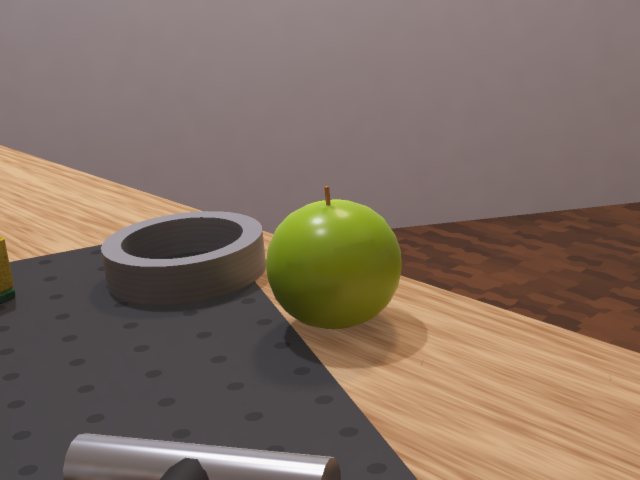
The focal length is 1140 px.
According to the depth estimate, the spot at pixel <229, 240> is 74 centimeters from the camera.
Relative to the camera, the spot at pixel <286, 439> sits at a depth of 51 centimeters.
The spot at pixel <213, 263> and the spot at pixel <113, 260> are 6 centimeters apart.
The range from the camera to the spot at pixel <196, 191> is 319 centimeters.
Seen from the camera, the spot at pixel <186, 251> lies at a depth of 75 centimeters.
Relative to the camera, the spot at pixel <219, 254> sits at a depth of 67 centimeters.
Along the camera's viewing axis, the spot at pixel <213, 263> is 67 centimeters out.
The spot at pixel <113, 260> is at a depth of 68 centimeters.
